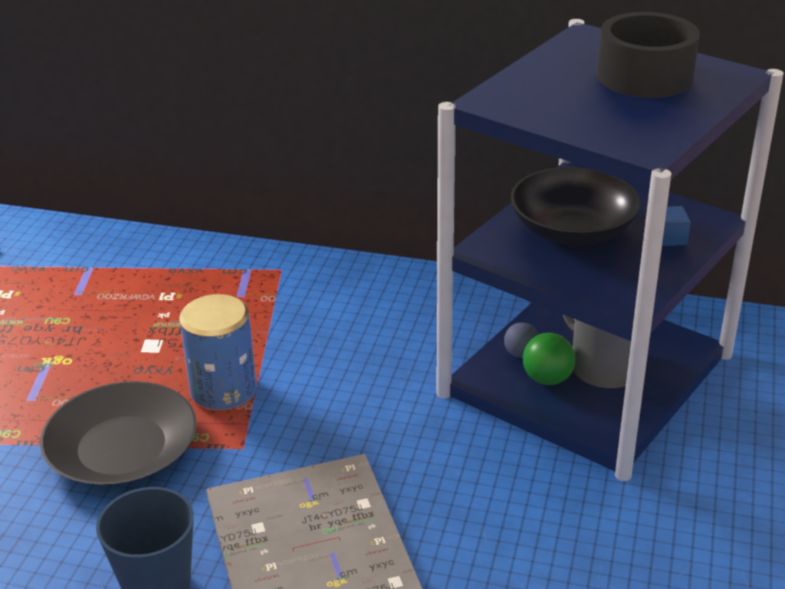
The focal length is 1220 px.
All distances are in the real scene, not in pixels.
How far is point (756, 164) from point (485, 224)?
0.933 feet

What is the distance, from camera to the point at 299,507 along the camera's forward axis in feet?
3.951

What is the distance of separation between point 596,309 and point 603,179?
20.1cm

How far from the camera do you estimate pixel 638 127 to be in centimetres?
111.6

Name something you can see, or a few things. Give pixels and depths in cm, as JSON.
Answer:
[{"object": "ball", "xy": [549, 359], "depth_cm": 130.7}]

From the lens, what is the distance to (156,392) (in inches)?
52.70

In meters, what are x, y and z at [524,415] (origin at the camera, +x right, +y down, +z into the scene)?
(0.141, 0.129, 1.303)

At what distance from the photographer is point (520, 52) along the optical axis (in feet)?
4.909

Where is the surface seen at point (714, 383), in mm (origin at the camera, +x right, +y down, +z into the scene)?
(361, 99, 1368)

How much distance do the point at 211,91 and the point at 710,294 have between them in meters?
0.717

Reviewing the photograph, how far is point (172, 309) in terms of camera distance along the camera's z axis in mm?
1500

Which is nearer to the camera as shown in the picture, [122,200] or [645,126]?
[645,126]

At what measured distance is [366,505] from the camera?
1.205m

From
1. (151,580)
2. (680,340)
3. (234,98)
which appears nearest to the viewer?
(151,580)

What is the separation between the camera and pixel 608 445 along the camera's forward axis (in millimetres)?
1262

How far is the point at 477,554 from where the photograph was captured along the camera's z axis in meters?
1.166

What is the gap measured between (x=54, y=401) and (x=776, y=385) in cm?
80.4

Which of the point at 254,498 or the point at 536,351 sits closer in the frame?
the point at 254,498
